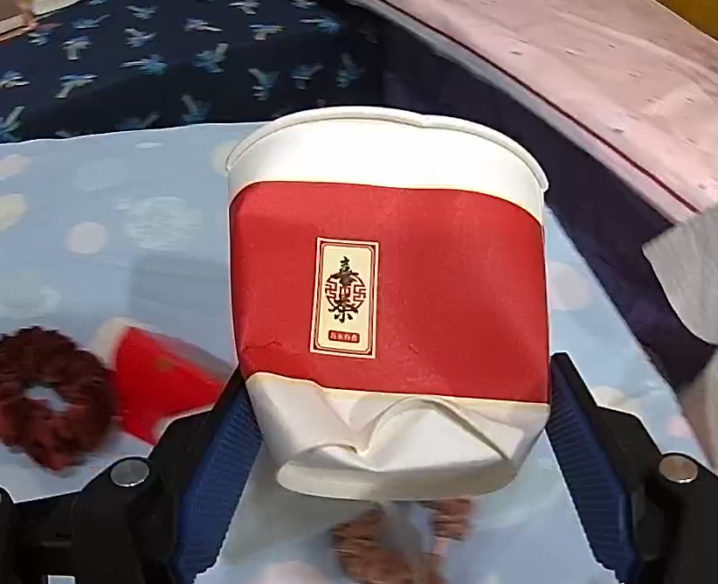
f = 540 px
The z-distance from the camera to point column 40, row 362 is 25 centimetres.
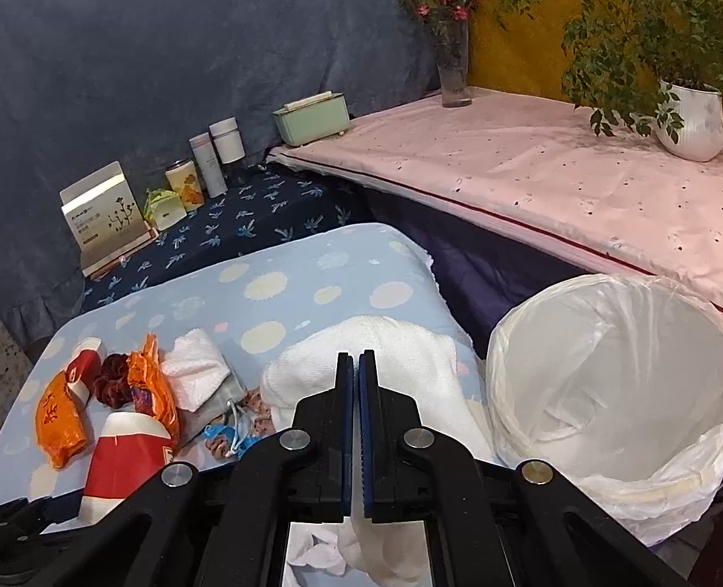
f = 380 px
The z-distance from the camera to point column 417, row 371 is 13 centimetres.
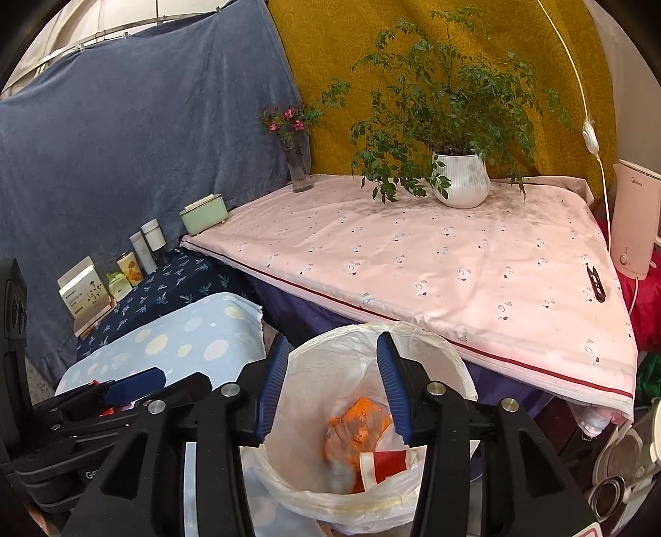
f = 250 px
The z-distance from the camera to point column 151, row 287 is 79 centimetres.
